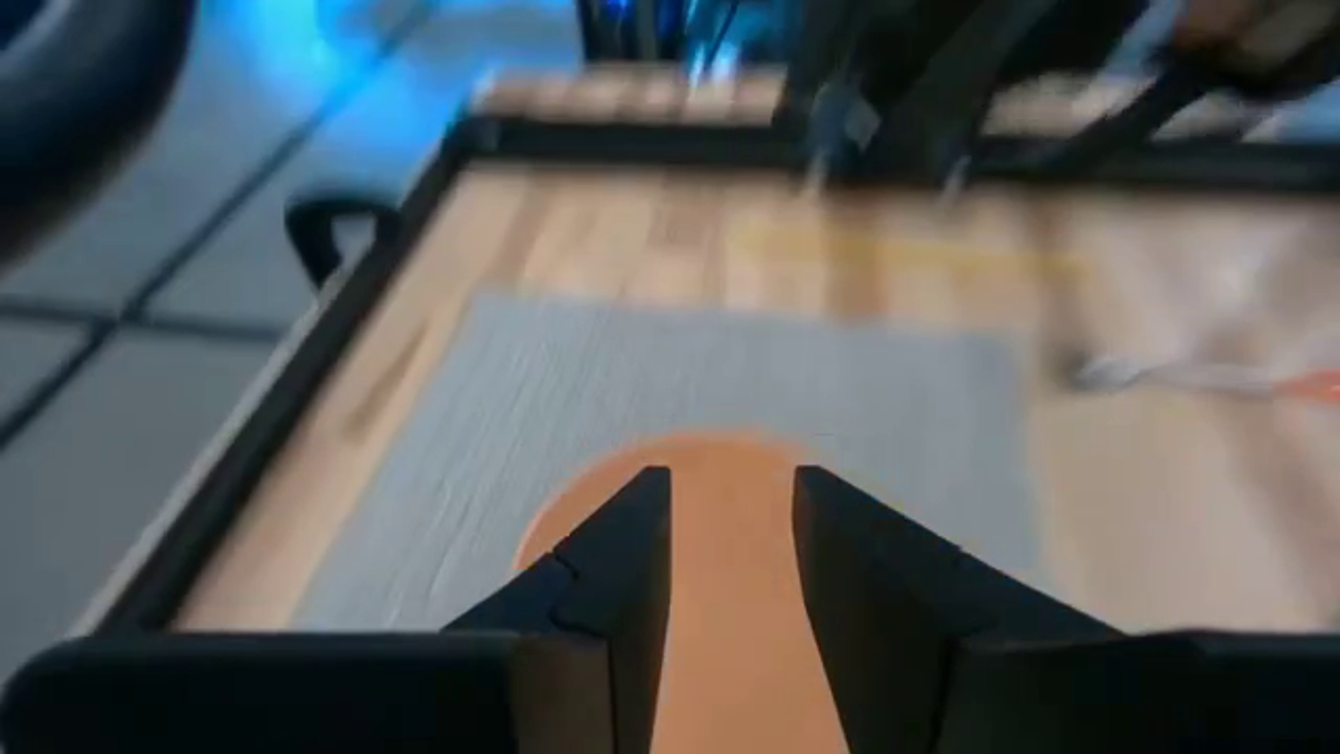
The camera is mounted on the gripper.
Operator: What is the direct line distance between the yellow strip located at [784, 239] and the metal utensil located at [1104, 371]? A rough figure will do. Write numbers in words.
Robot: Twenty-three centimetres
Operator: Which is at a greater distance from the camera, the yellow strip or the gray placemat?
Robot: The yellow strip
